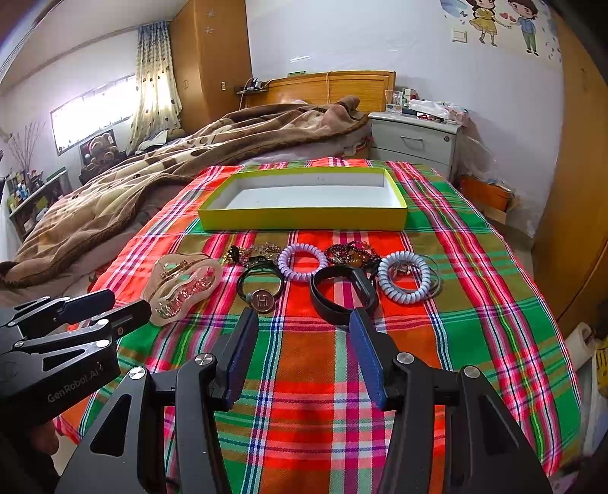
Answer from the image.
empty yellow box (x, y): 304,220
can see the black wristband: Yes
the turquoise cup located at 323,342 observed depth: Turquoise cup not visible
